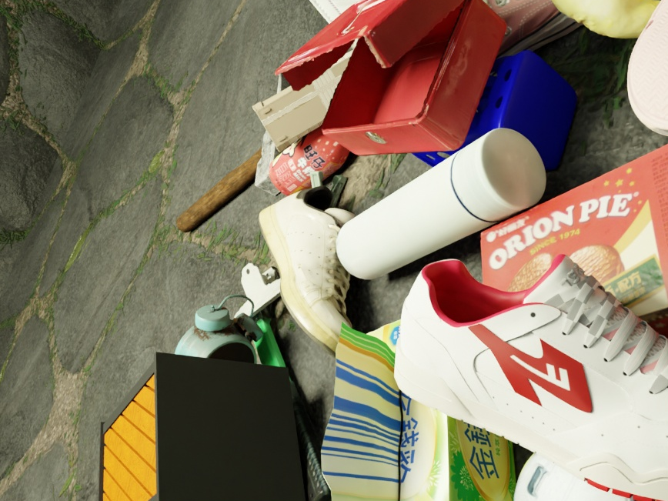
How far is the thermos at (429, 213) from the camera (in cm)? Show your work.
Edge pixels: (338, 258), (541, 156)
Actual span parallel to the image plane ≈ 20.1 cm
Span in the image = √((541 − 338)² + (258 − 156)²) = 227 px
Focal length ≈ 710 px
Depth = focal length × actual span / span in the image = 710 × 20.1 / 227 = 62.9 cm
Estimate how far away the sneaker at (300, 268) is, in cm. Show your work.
Edge pixels: (288, 196), (334, 351)
Actual span parallel to the image plane ≈ 17.4 cm
Span in the image = √((334 − 288)² + (351 − 196)²) = 162 px
Depth = focal length × actual span / span in the image = 710 × 17.4 / 162 = 76.3 cm
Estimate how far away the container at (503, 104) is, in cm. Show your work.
Edge pixels: (413, 154), (563, 153)
Actual span parallel to the image plane ≈ 13.3 cm
Span in the image = √((563 − 413)² + (154 − 153)²) = 150 px
Depth = focal length × actual span / span in the image = 710 × 13.3 / 150 = 63.0 cm
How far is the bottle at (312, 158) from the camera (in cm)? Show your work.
Edge pixels: (274, 186), (337, 142)
Actual span parallel to the image plane ≈ 9.5 cm
Span in the image = √((337 − 274)² + (186 − 142)²) = 77 px
Depth = focal length × actual span / span in the image = 710 × 9.5 / 77 = 87.6 cm
